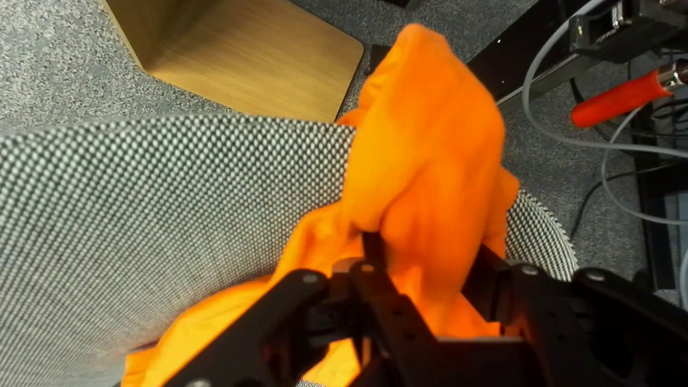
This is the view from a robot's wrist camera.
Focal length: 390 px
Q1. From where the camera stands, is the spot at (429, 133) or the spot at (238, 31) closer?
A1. the spot at (429, 133)

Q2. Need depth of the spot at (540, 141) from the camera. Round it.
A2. 1.25 meters

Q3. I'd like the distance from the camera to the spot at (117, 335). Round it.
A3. 0.20 meters

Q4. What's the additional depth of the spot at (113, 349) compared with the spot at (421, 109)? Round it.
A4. 0.08 meters

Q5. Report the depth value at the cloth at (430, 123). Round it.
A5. 0.14 meters

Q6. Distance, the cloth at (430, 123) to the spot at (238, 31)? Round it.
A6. 1.10 meters

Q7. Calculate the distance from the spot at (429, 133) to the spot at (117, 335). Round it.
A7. 0.18 meters

